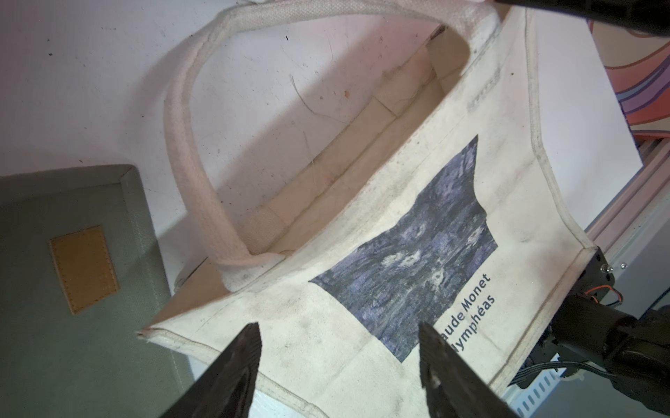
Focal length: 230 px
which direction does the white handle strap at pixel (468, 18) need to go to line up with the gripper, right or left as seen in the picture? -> left
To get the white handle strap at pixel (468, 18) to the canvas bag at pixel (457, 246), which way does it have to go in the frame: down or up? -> down
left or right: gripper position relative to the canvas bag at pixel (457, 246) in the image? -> left
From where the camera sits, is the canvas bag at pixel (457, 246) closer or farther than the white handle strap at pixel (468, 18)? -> farther
